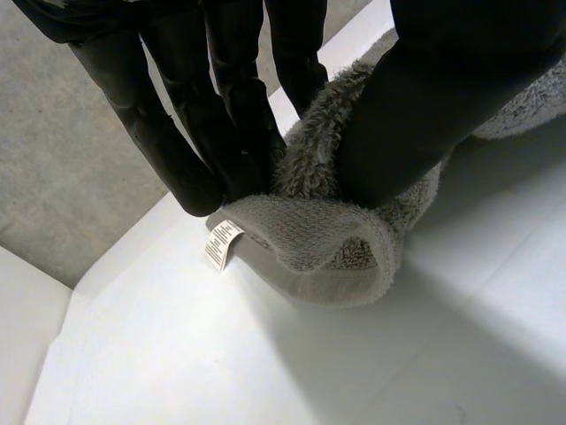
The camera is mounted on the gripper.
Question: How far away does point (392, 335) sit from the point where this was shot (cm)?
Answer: 14.0 centimeters

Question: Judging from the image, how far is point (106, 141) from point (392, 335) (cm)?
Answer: 56.6 centimeters

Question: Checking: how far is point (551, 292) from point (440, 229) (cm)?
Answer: 4.8 centimeters

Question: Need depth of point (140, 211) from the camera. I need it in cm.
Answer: 61.7 centimeters

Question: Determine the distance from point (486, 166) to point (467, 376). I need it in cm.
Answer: 9.9 centimeters

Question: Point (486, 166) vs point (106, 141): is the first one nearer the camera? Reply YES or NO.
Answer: YES

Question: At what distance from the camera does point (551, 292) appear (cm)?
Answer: 11.7 centimeters

